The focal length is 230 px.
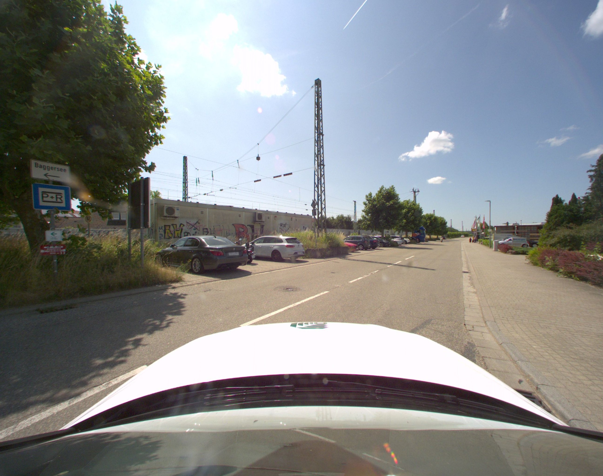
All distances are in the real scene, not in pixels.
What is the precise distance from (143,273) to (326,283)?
544cm

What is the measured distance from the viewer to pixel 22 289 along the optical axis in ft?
15.9

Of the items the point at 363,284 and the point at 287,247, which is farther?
the point at 287,247

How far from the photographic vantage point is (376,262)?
42.8 ft

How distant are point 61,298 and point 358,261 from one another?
12.2m

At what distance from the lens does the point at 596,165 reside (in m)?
19.0

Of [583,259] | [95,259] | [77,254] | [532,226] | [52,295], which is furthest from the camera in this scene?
[532,226]

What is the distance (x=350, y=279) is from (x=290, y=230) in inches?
576

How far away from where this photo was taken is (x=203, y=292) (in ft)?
20.0

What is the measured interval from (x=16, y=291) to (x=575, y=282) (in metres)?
15.5

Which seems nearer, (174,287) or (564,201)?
(174,287)

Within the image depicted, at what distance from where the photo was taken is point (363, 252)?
64.4 ft

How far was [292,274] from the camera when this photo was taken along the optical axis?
347 inches

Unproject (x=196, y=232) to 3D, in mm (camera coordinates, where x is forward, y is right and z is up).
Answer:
(14835, -7203, 264)

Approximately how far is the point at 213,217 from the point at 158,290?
10.3m

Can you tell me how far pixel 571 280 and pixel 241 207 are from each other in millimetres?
17848

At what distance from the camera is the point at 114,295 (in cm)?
558

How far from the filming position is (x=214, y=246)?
8.32m

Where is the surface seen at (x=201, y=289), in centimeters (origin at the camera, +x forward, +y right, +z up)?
(636, -295, -147)

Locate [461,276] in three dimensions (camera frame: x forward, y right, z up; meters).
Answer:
(8.95, 6.18, -1.55)

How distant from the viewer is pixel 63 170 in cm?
564

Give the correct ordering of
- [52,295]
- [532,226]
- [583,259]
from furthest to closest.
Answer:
[532,226] > [583,259] > [52,295]

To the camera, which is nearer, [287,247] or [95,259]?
[95,259]
